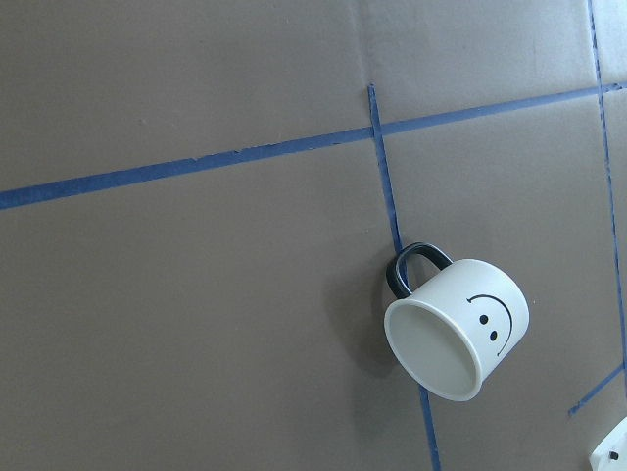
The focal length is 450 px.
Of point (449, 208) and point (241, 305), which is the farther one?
point (449, 208)

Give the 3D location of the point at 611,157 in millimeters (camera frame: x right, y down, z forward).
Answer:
(385, -103, 586)

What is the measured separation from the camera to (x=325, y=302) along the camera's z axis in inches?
14.55

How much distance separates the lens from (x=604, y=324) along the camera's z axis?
58.9cm

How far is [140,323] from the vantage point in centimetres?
29.9

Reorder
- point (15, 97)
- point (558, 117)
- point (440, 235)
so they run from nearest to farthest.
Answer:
point (15, 97)
point (440, 235)
point (558, 117)

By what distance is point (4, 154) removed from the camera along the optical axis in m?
0.26

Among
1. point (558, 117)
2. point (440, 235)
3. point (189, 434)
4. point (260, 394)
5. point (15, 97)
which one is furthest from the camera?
point (558, 117)

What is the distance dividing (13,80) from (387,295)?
311 millimetres

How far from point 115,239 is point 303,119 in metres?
0.16

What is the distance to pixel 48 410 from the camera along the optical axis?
274 mm

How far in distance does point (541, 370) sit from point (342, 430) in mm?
277

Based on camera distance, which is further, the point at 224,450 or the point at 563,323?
the point at 563,323

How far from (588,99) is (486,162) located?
0.21m

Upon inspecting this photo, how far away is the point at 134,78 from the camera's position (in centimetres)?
29.1

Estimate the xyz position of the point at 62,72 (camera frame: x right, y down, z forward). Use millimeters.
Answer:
(-150, -99, 271)

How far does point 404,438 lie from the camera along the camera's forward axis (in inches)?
16.40

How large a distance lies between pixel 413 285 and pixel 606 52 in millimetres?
423

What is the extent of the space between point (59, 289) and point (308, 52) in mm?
244

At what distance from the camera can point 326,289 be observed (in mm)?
370

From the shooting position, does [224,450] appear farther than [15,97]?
Yes

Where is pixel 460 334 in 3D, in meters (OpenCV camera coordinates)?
(0.105, 0.069, 0.325)

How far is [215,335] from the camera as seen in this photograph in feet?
1.06
